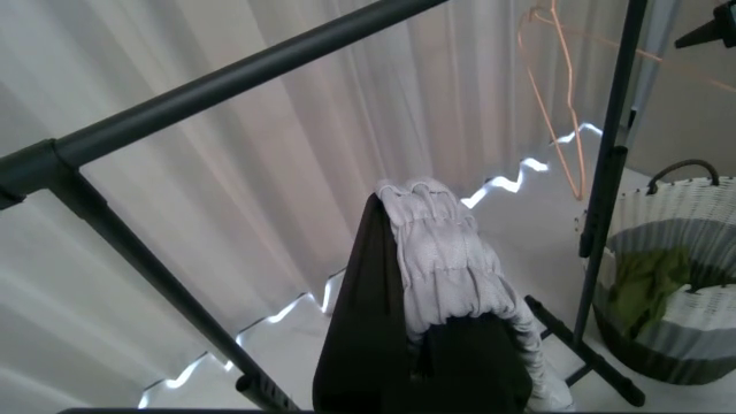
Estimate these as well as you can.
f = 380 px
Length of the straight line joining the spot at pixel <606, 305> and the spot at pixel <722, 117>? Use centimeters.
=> 91.6 cm.
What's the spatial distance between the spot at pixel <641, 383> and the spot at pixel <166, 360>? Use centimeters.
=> 154.9 cm.
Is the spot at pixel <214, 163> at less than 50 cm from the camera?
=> No.
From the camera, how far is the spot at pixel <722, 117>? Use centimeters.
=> 127.7 cm.
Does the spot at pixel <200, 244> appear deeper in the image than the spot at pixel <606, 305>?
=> Yes.
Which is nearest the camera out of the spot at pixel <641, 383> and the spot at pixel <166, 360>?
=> The spot at pixel <641, 383>.
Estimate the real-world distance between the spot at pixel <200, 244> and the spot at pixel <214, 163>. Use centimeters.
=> 29.1 cm.
